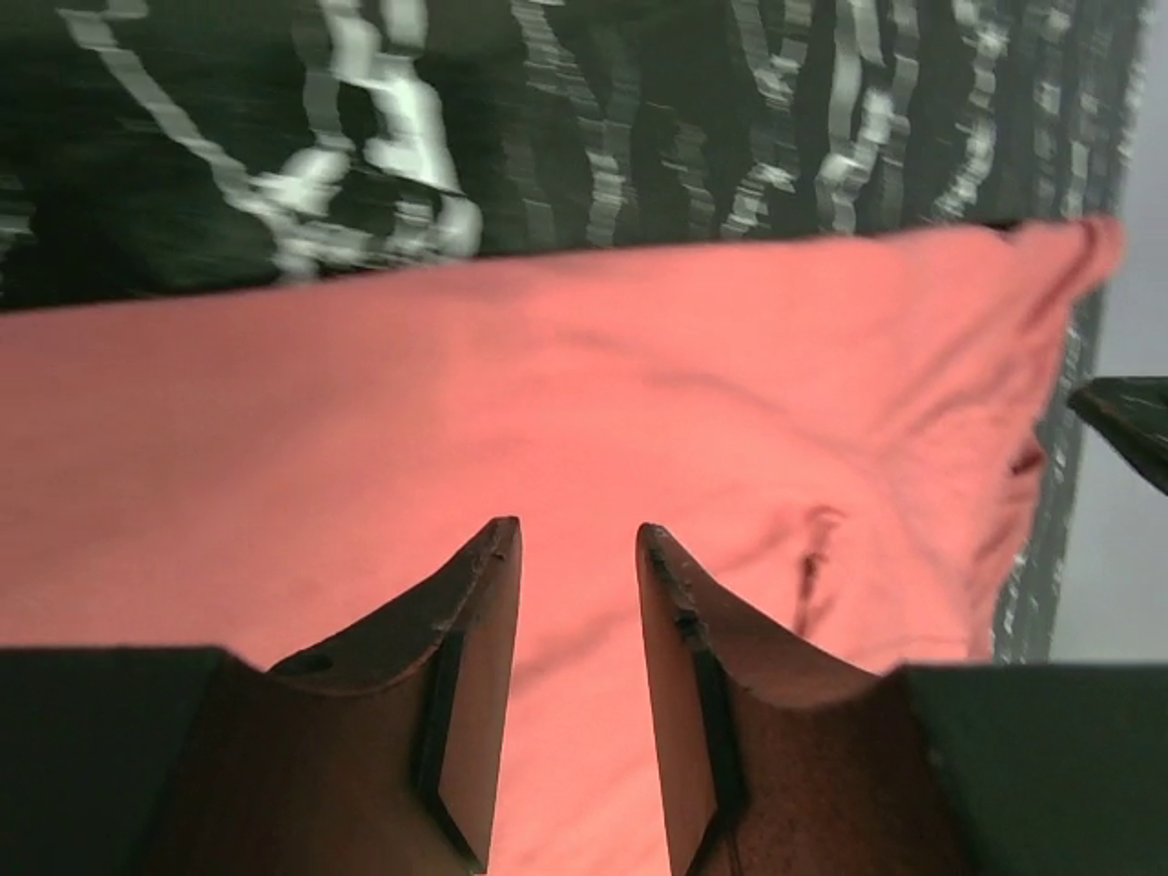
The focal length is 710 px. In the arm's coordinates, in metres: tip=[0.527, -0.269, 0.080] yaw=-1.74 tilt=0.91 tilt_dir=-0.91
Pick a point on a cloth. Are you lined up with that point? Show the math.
Cloth: pixel (238, 469)
Where the gripper would land if lowered vertically: (425, 471)
Gap right in the picture ≈ -0.048 m
Gap up in the picture ≈ 0.008 m
Picture right, in the arm's axes = (cos(yaw), sin(yaw)) = (cos(-1.74), sin(-1.74)) = (-0.168, -0.986)
Picture up, in the arm's axes = (-sin(yaw), cos(yaw)) = (0.986, -0.168)
Move = gap right * picture right + gap up * picture up = -0.048 * (-0.168, -0.986) + 0.008 * (0.986, -0.168) = (0.016, 0.046) m
Target = tip + move = (0.527, -0.269) + (0.016, 0.046) = (0.543, -0.223) m
Distance to move = sqrt(0.016^2 + 0.046^2) = 0.049 m
Lined up (within 0.02 m)? 0.049 >= 0.02, so no
